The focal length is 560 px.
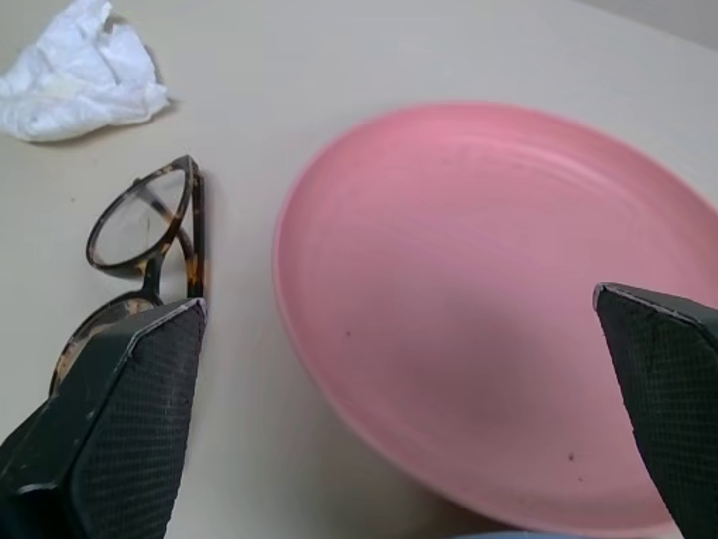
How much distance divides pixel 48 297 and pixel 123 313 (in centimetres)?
3.6

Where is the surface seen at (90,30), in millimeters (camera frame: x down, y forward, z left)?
(-131, 302, 147)

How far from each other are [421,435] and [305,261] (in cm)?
7.9

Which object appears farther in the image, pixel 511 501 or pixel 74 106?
pixel 74 106

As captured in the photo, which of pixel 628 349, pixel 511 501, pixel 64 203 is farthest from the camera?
pixel 64 203

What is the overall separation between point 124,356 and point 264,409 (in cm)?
12.4

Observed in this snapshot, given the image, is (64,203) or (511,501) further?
(64,203)

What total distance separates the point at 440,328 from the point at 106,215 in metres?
0.146

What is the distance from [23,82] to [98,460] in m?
0.278

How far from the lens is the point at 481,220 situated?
0.827ft

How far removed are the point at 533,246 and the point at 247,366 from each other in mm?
134

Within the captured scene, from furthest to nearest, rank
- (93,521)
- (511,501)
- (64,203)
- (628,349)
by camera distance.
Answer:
1. (64,203)
2. (511,501)
3. (628,349)
4. (93,521)

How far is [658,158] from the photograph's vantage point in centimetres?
30.4

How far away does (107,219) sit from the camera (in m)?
0.232

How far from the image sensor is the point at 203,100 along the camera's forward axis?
0.292 m

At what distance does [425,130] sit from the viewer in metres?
0.273

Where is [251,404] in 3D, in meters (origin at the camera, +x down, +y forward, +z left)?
(0.046, 0.188, 0.037)

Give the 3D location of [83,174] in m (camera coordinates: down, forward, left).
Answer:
(-0.043, 0.247, 0.124)

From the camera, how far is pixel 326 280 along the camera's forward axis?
0.715 ft

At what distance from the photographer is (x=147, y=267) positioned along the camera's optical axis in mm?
204

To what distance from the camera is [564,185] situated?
0.275m

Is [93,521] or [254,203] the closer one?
[93,521]

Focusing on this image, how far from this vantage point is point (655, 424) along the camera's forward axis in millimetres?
85
